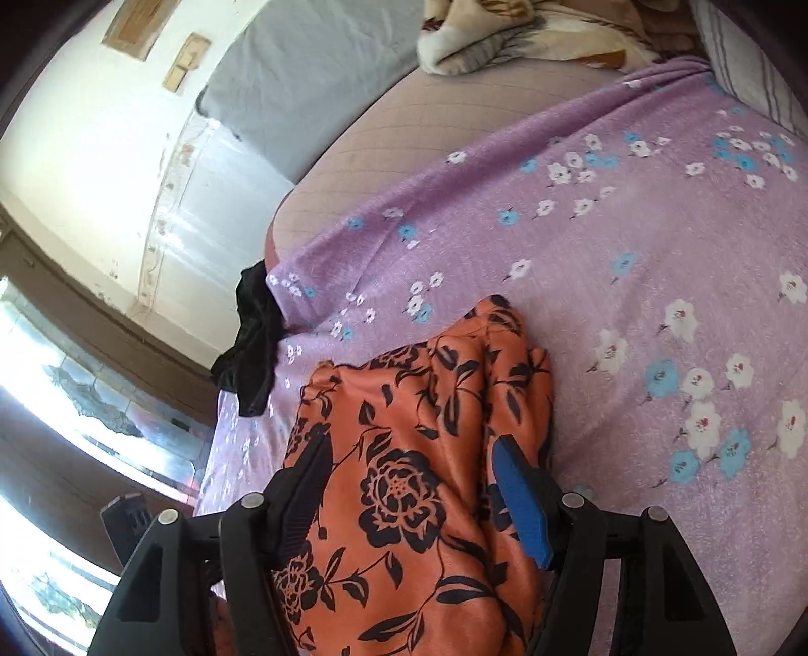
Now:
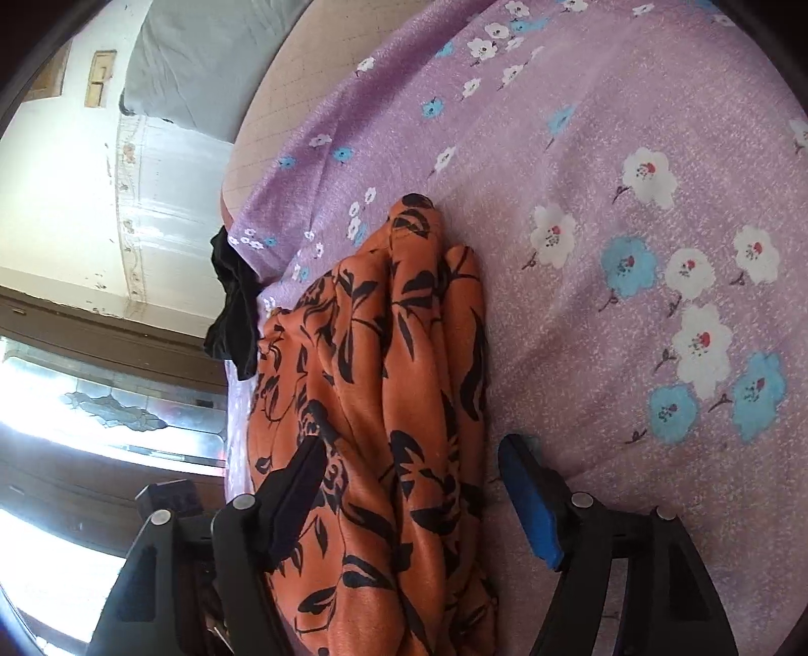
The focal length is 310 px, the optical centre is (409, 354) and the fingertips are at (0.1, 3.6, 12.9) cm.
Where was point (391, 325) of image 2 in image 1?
[492, 398]
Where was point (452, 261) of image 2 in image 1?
[535, 358]
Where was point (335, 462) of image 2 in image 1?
[426, 503]
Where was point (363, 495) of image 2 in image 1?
[463, 528]
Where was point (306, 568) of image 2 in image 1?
[373, 600]
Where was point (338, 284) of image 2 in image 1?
[434, 357]
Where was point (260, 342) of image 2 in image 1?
[296, 387]
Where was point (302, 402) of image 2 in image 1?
[377, 451]
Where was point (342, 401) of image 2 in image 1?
[447, 453]
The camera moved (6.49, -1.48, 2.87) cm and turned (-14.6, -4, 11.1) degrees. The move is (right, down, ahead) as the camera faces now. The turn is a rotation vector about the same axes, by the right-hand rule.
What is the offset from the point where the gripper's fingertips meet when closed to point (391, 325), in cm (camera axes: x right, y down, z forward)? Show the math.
In image 1: (492, 398)
Lens distortion: small
With the camera's turn undone = (492, 398) rotated by (14.6, 4, -11.1) degrees = (515, 300)
Parallax in x = 515 - 391 = 124 px
Pixels from centre = 515 - 409 = 106 px
Depth = (focal length * move right - pixels from centre * move ahead) / parallax = (310 * 6.49 - 106 * 2.87) / 124 = (2011.9 - 304.22) / 124 = 1707.68 / 124 = 13.8 cm
Right of the camera = (x - centre x) * depth / focal length = (391 - 409) * 13.8 / 310 = -0.8 cm
Down from the camera = (y - centre y) * depth / focal length = (325 - 354) * 13.8 / 310 = -1.3 cm
From the fingertips = (right, down, depth) - fingertips = (-0.8, -1.3, 13.8) - (0.1, 3.6, 12.9) = (-0.9, -4.9, 0.9) cm
Between the fingers? no
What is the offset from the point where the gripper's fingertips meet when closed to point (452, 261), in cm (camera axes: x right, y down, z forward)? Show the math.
In image 1: (535, 358)
Lens distortion: too large to triangulate
Depth ≈ 13.8 cm
Right of the camera ≈ 2.0 cm
Down from the camera ≈ -4.3 cm
From the fingertips = (right, down, depth) - fingertips = (2.0, -4.3, 13.8) - (0.1, 3.6, 12.9) = (1.9, -7.9, 0.9) cm
Between the fingers? no
